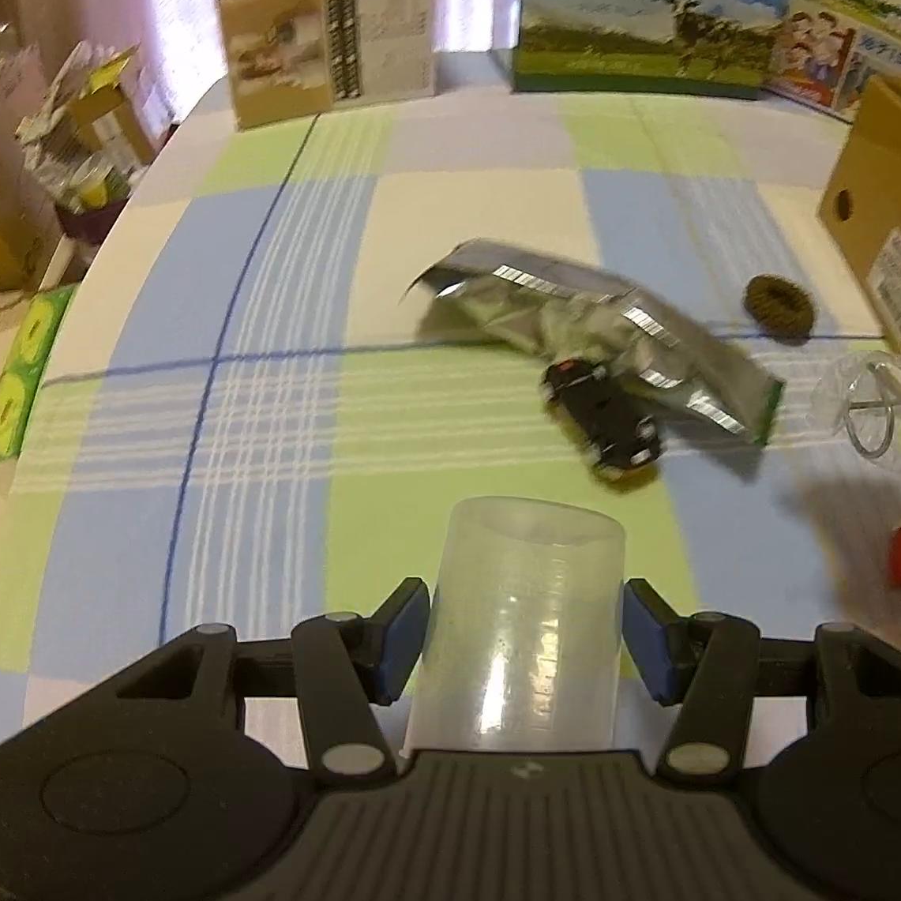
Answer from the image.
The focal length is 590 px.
### Suppose the wrist-camera picture is spun 180 degrees. Of the translucent plastic cup or the black toy car, which ends up closer to the image's top?
the translucent plastic cup

### If the camera swivels sideways, in which direction, right or left, is the black toy car lost before it is ever centred?
left

### If someone blew on the black toy car from the side facing the middle of the photo, which way would it drift in the image, left or right?
right

